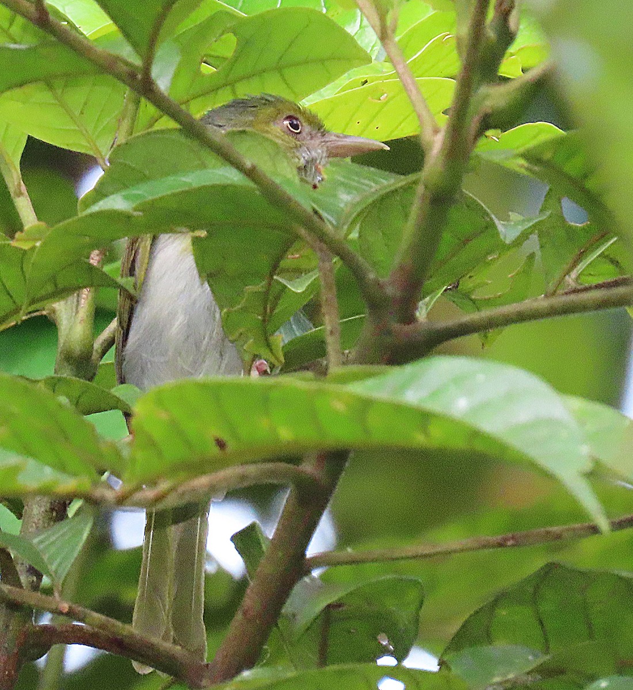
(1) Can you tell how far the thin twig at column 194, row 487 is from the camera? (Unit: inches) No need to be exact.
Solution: 15 inches
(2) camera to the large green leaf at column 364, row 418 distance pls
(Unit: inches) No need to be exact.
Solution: 14 inches
